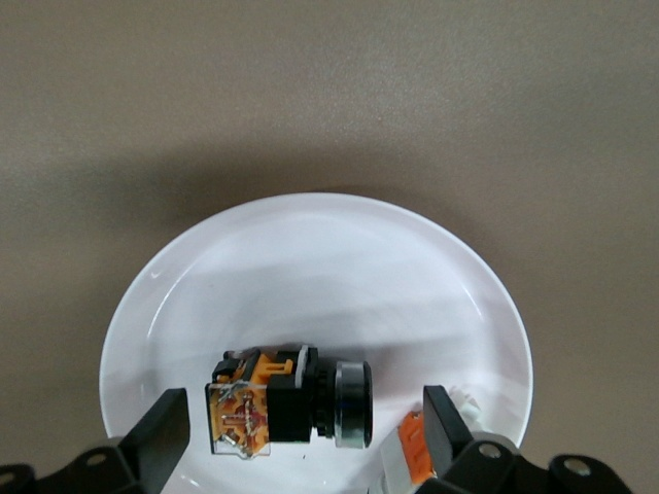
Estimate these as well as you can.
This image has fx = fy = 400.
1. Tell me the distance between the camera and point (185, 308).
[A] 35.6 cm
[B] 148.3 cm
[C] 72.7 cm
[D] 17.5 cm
D
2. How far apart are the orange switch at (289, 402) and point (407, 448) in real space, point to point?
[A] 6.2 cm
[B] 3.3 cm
A
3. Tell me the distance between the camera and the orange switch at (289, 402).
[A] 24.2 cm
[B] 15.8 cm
B
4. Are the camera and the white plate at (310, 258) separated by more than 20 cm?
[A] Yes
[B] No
B
